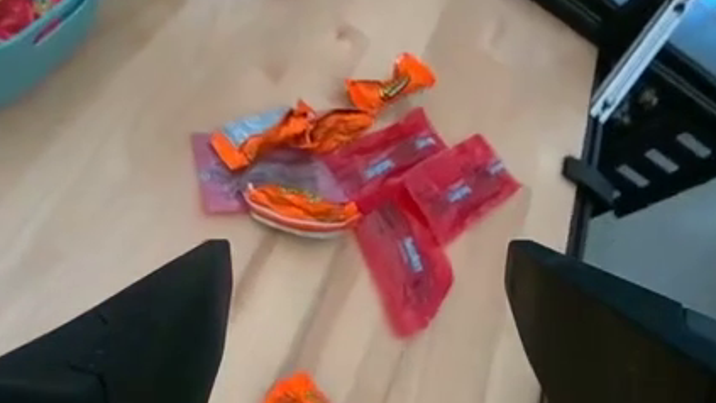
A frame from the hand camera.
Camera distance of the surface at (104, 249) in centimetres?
31.2 centimeters.
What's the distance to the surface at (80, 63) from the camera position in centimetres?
34.8 centimeters.
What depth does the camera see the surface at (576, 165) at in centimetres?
53.3 centimeters.
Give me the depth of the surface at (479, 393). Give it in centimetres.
39.1 centimeters.
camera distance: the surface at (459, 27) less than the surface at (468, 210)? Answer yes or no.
No.
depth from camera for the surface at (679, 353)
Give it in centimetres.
6.7 centimeters.
